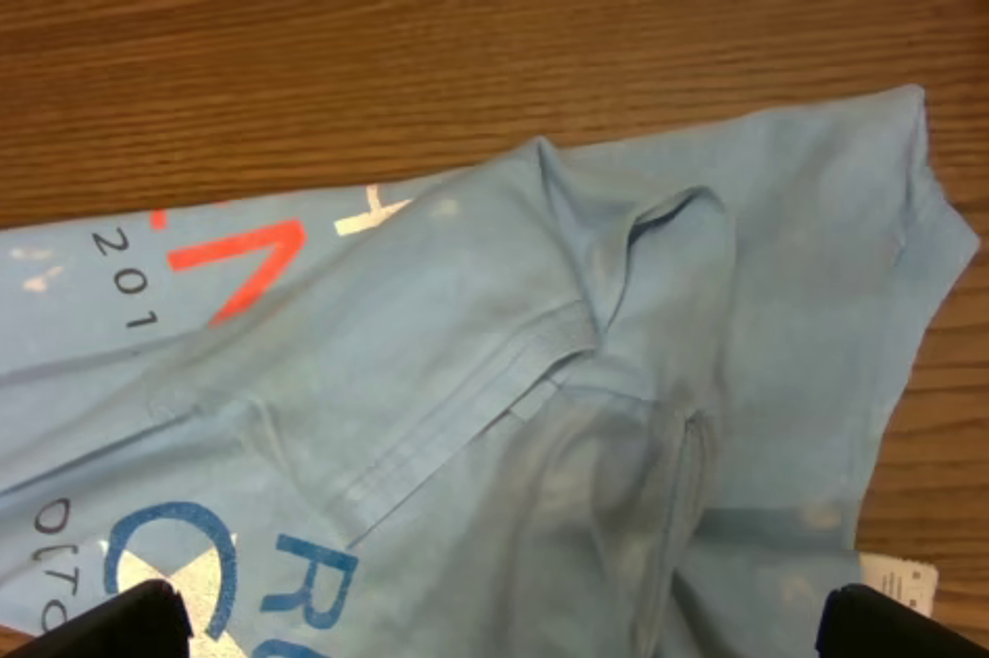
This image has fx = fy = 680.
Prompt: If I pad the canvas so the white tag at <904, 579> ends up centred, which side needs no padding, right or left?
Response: left

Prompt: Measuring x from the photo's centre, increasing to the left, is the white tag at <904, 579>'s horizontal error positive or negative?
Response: negative

